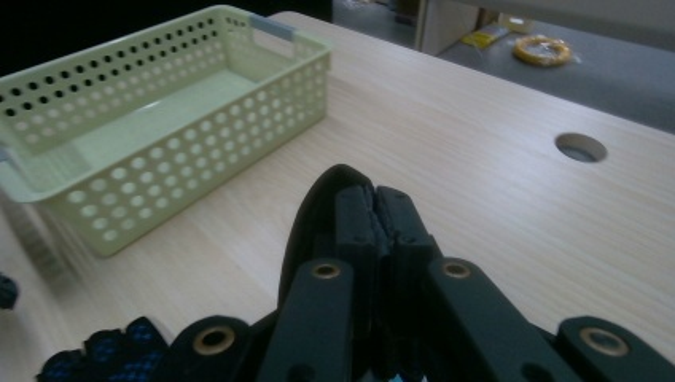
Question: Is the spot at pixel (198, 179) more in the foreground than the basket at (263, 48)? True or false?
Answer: true

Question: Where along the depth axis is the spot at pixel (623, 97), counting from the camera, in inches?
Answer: 64.1

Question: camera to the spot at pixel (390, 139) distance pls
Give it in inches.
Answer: 14.9

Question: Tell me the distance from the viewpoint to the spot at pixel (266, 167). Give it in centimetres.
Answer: 35.2

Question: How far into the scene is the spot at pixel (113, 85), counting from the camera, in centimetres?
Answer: 40.0

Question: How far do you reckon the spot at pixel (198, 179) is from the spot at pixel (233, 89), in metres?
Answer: 0.194

